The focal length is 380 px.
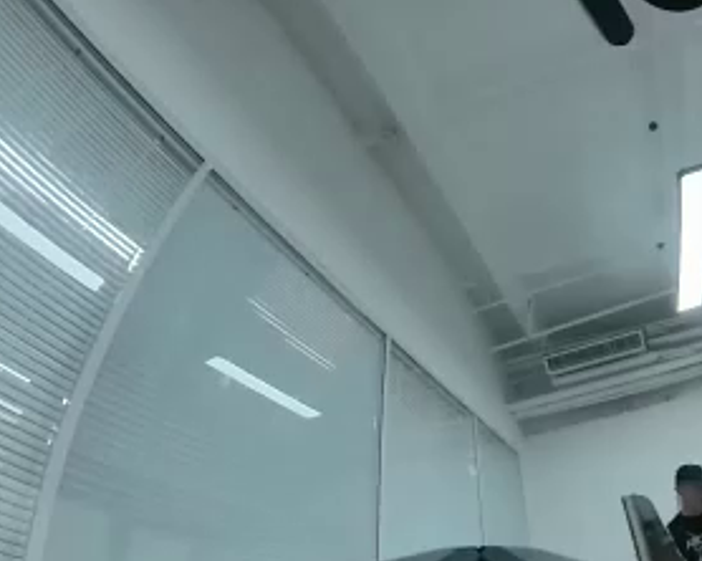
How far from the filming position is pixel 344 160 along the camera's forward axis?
241.6 cm

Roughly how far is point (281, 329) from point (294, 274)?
0.28m

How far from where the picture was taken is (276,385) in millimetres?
1316

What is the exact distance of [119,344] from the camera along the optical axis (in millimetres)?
949

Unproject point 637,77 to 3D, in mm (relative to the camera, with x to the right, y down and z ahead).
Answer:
(1628, -1355, 1826)

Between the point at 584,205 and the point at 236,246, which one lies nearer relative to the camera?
the point at 236,246

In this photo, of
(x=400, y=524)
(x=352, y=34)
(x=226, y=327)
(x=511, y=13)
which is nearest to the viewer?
(x=226, y=327)

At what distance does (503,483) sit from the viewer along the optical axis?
8.463 ft

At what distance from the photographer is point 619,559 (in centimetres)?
211.7

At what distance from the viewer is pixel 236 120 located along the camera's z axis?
1696mm

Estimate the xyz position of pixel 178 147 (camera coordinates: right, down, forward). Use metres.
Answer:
(-0.614, -0.468, 1.368)

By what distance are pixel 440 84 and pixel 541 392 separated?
3.00 m

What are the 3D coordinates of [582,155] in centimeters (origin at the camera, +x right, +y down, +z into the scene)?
(150.9, -92.6, 227.8)

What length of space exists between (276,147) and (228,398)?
1.22 m

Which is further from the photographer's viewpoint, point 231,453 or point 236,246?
point 236,246

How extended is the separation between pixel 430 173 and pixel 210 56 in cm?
156.9

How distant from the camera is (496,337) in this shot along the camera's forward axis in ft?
11.97

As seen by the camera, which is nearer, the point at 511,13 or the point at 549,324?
the point at 511,13

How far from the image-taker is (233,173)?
5.080 ft

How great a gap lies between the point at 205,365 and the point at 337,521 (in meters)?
0.70

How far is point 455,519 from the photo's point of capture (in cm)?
182.4

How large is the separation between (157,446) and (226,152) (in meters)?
1.12

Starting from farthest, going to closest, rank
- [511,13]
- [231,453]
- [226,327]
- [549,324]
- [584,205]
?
[549,324] > [584,205] > [511,13] > [226,327] > [231,453]
